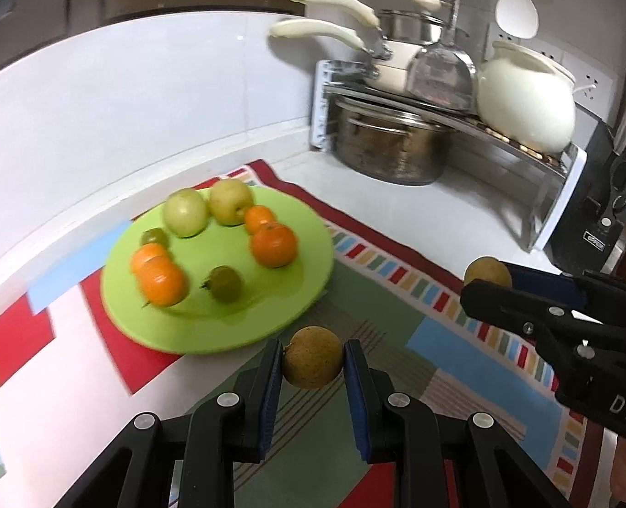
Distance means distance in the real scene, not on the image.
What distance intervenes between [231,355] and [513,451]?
0.599 ft

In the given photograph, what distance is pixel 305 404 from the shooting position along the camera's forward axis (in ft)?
0.539

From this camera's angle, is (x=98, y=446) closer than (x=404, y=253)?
Yes

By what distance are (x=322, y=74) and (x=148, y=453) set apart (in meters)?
0.470

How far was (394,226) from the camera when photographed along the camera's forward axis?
12.77 inches

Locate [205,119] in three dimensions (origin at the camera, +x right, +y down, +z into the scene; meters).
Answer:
(-0.138, -0.179, 0.319)

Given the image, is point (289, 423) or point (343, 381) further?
point (343, 381)

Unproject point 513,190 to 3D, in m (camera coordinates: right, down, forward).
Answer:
(0.396, -0.134, 0.446)

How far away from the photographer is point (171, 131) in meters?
0.289

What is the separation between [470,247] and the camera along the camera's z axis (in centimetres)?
30.9

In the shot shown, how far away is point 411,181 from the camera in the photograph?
1.329 ft

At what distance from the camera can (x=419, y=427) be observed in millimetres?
61

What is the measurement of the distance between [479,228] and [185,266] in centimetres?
36.8

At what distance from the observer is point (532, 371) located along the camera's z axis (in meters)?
0.180

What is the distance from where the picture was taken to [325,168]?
43.0 cm

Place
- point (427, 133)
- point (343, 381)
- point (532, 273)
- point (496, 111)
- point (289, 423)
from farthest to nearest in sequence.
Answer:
point (427, 133), point (496, 111), point (343, 381), point (289, 423), point (532, 273)

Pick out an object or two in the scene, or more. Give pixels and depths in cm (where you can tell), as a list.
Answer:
- steel pot [385, 148]: 37.6 cm
- brown round fruit [313, 363]: 10.4 cm
- lime-green plate [307, 258]: 24.9 cm
- metal rack [522, 157]: 26.0 cm
- black knife block [577, 228]
- white ceramic pot [527, 103]

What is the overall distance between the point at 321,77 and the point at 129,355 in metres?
0.439
